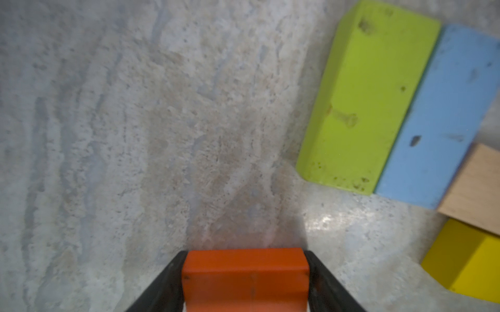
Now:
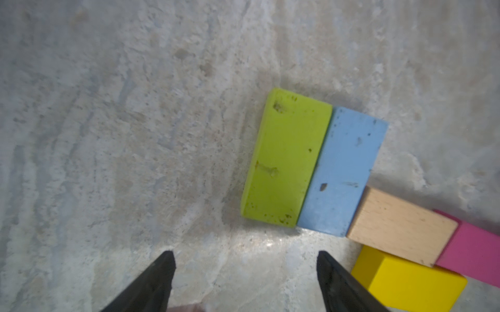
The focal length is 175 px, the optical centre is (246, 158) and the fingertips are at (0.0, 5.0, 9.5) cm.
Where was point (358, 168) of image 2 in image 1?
[467, 114]
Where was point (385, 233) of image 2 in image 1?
[490, 205]
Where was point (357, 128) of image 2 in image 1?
[473, 56]
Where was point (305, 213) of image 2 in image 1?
[387, 176]
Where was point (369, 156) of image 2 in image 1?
[484, 97]
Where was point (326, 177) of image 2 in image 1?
[420, 127]
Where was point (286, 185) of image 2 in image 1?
[365, 138]
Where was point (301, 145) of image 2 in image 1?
[392, 81]
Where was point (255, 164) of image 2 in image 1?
[327, 110]
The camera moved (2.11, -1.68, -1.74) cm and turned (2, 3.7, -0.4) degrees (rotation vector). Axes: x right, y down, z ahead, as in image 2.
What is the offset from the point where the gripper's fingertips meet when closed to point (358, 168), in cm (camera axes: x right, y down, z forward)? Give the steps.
Same point in image 1: (467, 114)
Lens distortion: small
Without the rotation = (467, 114) rotated by (-2, -3.7, 0.4) degrees = (439, 125)
Disparity in x = 439 - 358 = 81 px
Pixels from centre = 439 - 246 = 193 px
Depth = (focal length × move right - pixels from centre × move ahead) / disparity = (175 × 2.11 - 193 × (-1.74)) / 81 = (369.25 - (-335.82)) / 81 = 705.07 / 81 = 8.7 cm
Right of the camera = (x - centre x) × depth / focal length = (358 - 246) × 8.7 / 175 = 5.6 cm
Down from the camera = (y - centre y) × depth / focal length = (168 - 158) × 8.7 / 175 = 0.5 cm
From the fingertips = (right, down, depth) - fingertips = (5.6, 0.5, 8.7) - (0.0, 5.0, 9.5) = (5.6, -4.5, -0.8) cm
Between the fingers? no
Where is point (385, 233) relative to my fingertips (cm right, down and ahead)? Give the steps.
Same point in image 1: (490, 205)
Lens distortion: small
Without the rotation = (490, 205) rotated by (-2, -3.7, 0.4) degrees = (461, 209)
Disparity in x = 461 - 385 = 76 px
Pixels from centre = 461 - 246 = 215 px
Depth = (focal length × move right - pixels from centre × move ahead) / disparity = (175 × 2.11 - 215 × (-1.74)) / 76 = (369.25 - (-374.1)) / 76 = 743.35 / 76 = 9.8 cm
Right of the camera ≈ 7.8 cm
Down from the camera ≈ 3.9 cm
From the fingertips = (right, down, depth) - fingertips = (7.8, 3.9, 9.8) - (0.0, 5.0, 9.5) = (7.8, -1.1, 0.3) cm
Between the fingers? no
